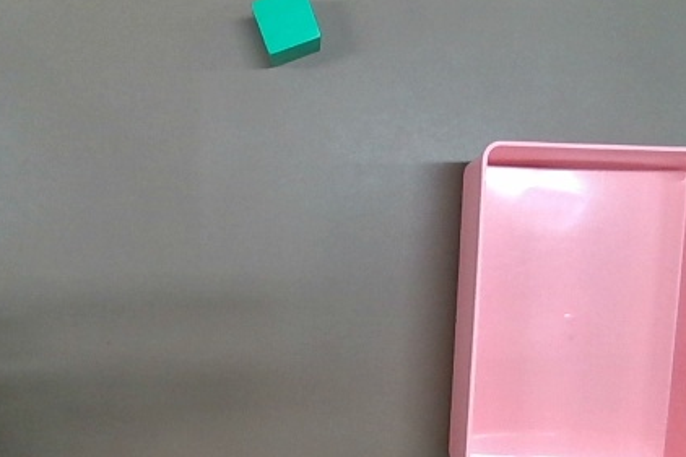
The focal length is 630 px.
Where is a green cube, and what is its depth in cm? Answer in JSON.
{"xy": [288, 23], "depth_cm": 54.5}
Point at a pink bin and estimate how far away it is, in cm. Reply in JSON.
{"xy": [613, 257], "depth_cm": 61.2}
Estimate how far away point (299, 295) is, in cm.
62.1
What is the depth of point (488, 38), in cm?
59.1
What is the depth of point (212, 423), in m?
0.636
